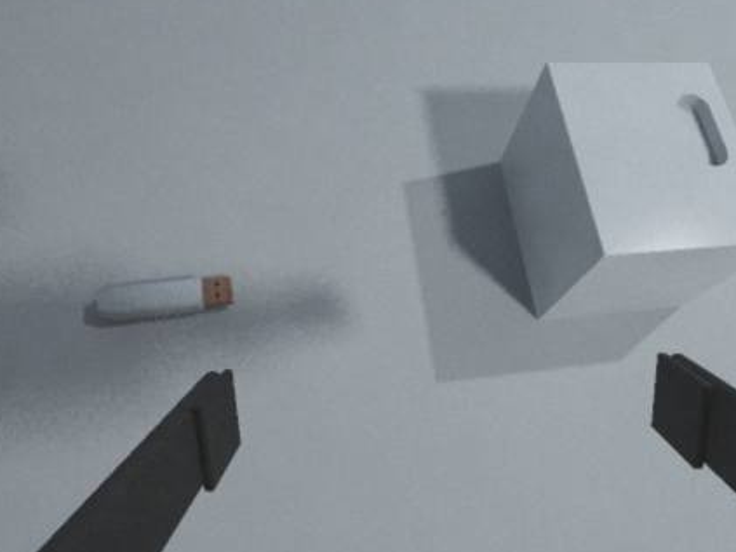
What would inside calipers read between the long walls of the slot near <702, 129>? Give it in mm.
15

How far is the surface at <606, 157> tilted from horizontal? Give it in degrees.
0

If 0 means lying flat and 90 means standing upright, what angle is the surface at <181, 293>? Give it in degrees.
2

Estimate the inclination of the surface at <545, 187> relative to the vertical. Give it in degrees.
0

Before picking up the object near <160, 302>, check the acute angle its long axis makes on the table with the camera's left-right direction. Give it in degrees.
9

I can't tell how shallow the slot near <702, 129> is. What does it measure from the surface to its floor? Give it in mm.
6

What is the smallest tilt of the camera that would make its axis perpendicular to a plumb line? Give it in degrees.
65

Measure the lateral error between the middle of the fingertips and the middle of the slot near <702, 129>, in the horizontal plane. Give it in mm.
174

